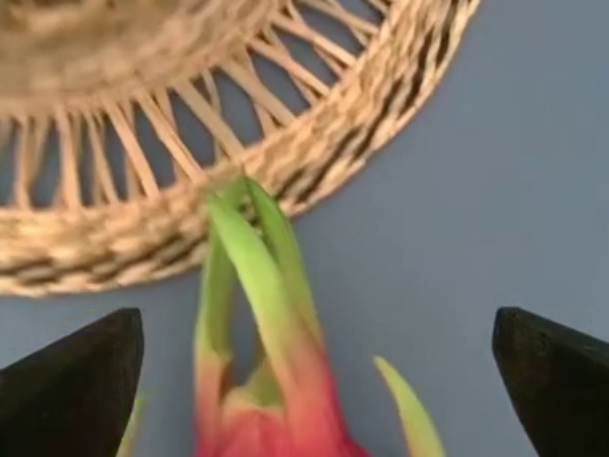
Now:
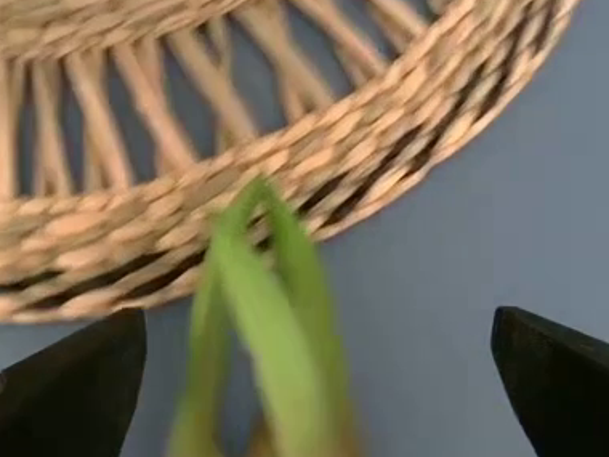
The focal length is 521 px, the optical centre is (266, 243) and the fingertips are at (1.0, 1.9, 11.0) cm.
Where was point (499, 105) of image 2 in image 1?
[415, 105]
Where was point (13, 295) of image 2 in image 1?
[85, 272]
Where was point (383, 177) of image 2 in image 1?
[334, 165]
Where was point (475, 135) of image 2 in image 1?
[400, 129]
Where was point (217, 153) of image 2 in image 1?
[215, 162]
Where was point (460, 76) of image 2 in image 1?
[384, 88]
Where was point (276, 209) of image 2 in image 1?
[256, 193]
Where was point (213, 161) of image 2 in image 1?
[213, 168]
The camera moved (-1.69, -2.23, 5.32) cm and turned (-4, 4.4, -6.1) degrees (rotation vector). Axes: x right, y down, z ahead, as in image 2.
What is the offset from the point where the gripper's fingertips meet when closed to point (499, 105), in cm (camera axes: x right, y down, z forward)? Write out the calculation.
Match in image 1: (415, 105)
Lens distortion: small
With the camera's turn undone = (415, 105) rotated by (4, -4.4, 6.1) degrees = (391, 83)
Parallax in x = 391 - 499 = -108 px
Pixels from centre = 391 - 266 = 125 px
Depth = (focal length * move right - pixels from centre * move ahead) / parallax = (521 * (-1.69) - 125 * 5.32) / (-108) = (-880.49 - 665) / (-108) = -1545.49 / (-108) = 14.3 cm
Right of the camera = (x - centre x) * depth / focal length = (499 - 266) * 14.3 / 521 = 6.4 cm
Down from the camera = (y - centre y) * depth / focal length = (105 - 243) * 14.3 / 521 = -3.8 cm
Offset = (right, down, depth) - fingertips = (6.4, -3.8, 14.3) - (1.0, 1.9, 11.0) = (5.4, -5.7, 3.3) cm
Between the fingers? no
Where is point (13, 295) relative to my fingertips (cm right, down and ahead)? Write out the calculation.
Match in image 1: (85, 272)
Lens distortion: small
With the camera's turn undone = (85, 272) rotated by (4, -4.4, 6.1) degrees = (39, 214)
Parallax in y = 214 - 295 = -81 px
Pixels from centre = 214 - 243 = -29 px
Depth = (focal length * move down - pixels from centre * move ahead) / parallax = (521 * (-2.23) - (-29) * 5.32) / (-81) = (-1161.83 - (-154.28)) / (-81) = -1007.55 / (-81) = 12.4 cm
Right of the camera = (x - centre x) * depth / focal length = (13 - 266) * 12.4 / 521 = -6.0 cm
Down from the camera = (y - centre y) * depth / focal length = (295 - 243) * 12.4 / 521 = 1.2 cm
Offset = (right, down, depth) - fingertips = (-6.0, 1.2, 12.4) - (1.0, 1.9, 11.0) = (-7.0, -0.7, 1.4) cm
Between the fingers? no
